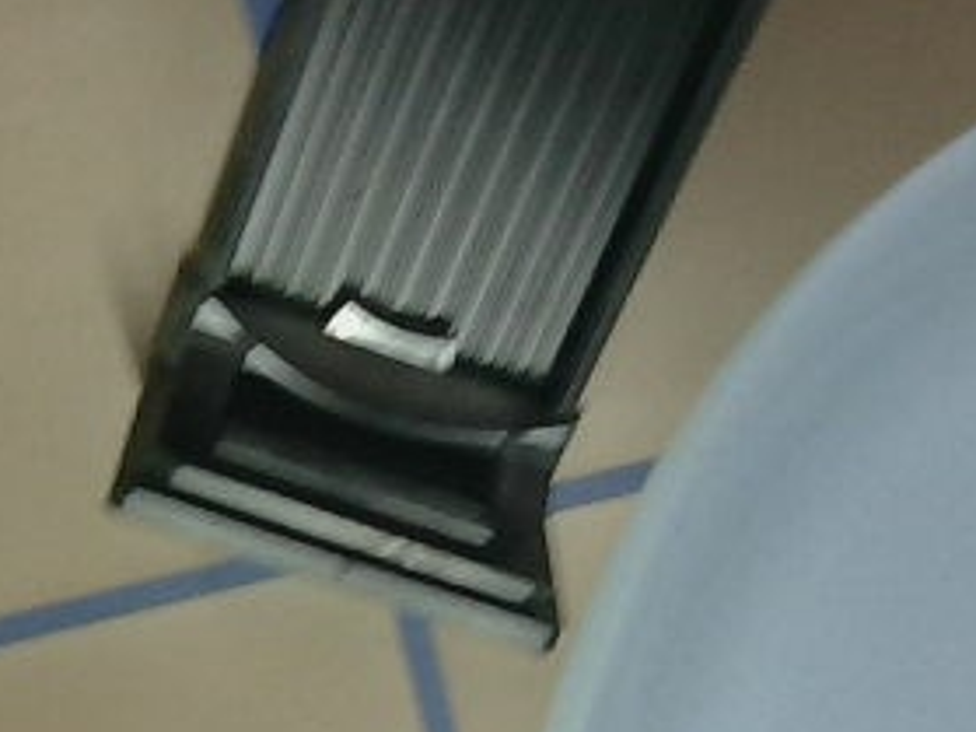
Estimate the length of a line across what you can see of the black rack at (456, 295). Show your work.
Actual size: about 10.8 cm
Edges: (250, 91), (657, 231)
Size in the image = sqrt((657 - 250)^2 + (231 - 91)^2) = 430 px
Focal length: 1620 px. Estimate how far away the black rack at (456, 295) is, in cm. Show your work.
Depth = focal length * actual size / size in the image = 1620 * 10.8 / 430 = 40.7 cm
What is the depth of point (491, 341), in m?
0.42
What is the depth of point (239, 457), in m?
0.43
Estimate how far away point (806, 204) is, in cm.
42.8
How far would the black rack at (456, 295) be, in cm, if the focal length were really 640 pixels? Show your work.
Depth = focal length * actual size / size in the image = 640 * 10.8 / 430 = 16.1 cm
